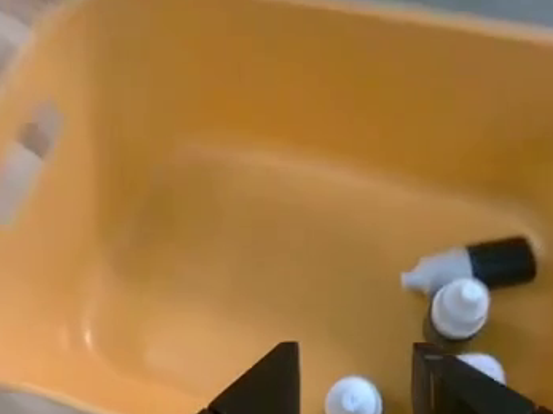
Horizontally in the photo, is the path from the yellow bin at pixel <311, 136> to the small bottle at pixel <459, 303> to the right or to the left?
right
Which vertical direction in the image takes the gripper away from the yellow bin at pixel <311, 136>, down or up?
down
To get the small bottle at pixel <459, 303> to the yellow bin at pixel <311, 136>, which way does it have to go in the frame: down or up?
up
